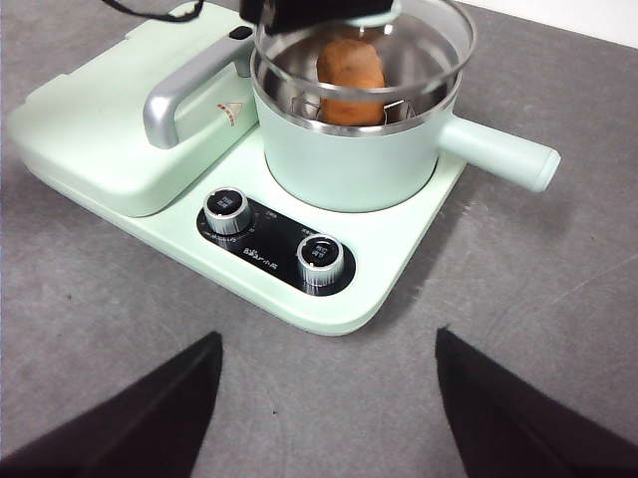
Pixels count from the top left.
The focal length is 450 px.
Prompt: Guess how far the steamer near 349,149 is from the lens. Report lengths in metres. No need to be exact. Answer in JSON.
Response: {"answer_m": 0.31}

